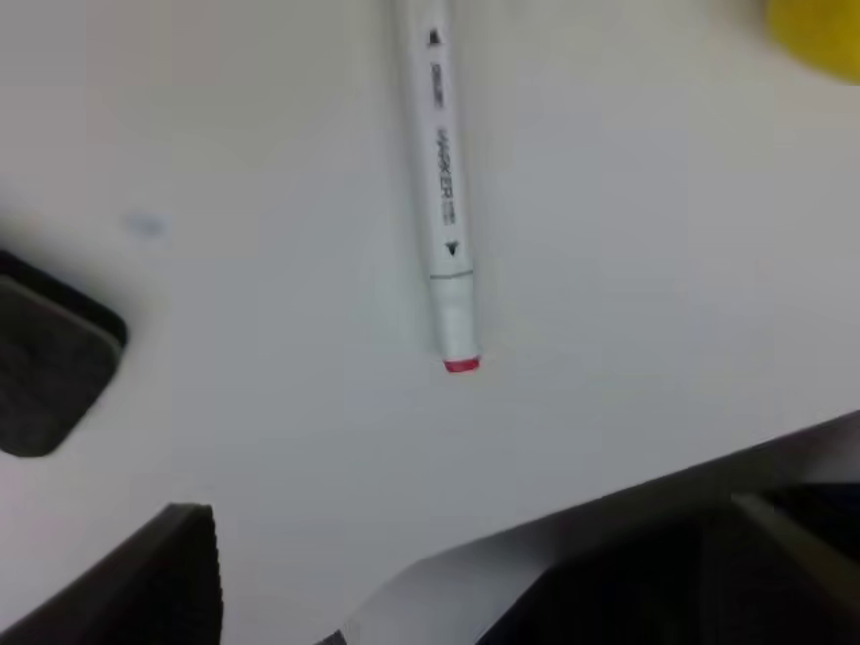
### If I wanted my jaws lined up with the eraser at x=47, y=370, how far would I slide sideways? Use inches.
4.8 inches to the left.

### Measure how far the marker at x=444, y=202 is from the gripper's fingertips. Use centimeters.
16.0 centimeters.

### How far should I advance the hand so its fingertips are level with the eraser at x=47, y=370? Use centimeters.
12.5 centimeters.

